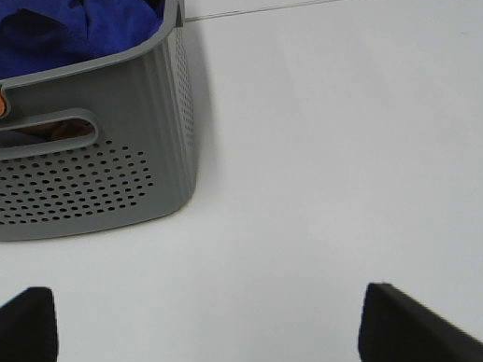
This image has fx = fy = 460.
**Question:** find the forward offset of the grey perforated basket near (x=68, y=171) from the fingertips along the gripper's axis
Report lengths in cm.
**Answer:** About 26.1 cm along the axis.

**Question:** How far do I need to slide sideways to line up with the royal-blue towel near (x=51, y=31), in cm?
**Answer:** Should be 15.4 cm to the left.

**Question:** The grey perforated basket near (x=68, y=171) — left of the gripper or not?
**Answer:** Yes

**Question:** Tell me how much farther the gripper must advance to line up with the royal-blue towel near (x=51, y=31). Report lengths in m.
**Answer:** About 0.407 m, forward only.

